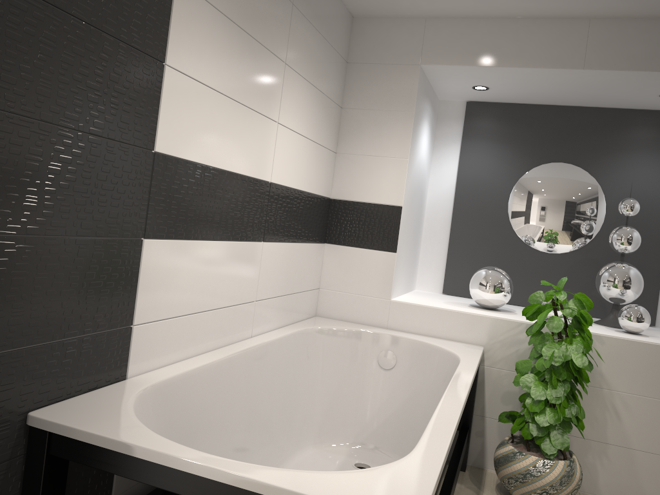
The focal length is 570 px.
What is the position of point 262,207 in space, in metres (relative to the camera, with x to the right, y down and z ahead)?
(-0.31, -0.10, 2.61)

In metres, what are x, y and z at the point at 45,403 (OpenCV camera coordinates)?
(-0.75, 0.46, 1.51)

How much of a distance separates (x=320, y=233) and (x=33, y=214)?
6.99ft

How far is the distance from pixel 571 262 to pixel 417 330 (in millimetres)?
1278

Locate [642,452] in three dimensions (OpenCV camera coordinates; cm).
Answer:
(161, 115, 294)

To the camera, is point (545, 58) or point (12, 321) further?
point (545, 58)

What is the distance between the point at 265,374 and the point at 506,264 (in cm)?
208

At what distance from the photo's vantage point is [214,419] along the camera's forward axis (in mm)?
2182

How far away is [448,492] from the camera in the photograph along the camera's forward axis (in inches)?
89.8

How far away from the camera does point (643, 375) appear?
295 cm

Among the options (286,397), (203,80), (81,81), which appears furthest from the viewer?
(286,397)

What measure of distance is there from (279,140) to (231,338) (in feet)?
3.07

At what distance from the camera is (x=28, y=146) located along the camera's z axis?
136 centimetres

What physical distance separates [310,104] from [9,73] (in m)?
1.87

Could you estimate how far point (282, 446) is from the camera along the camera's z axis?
2809 mm

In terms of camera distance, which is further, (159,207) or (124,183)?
(159,207)

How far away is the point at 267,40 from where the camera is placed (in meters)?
2.47

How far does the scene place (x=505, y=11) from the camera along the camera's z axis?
3.15 m

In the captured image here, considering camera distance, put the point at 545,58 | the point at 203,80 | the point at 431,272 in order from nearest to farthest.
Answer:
the point at 203,80 → the point at 545,58 → the point at 431,272

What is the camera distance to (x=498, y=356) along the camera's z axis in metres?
3.18

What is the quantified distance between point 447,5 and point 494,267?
1.55 metres

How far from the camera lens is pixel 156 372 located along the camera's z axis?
193cm

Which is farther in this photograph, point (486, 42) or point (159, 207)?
point (486, 42)
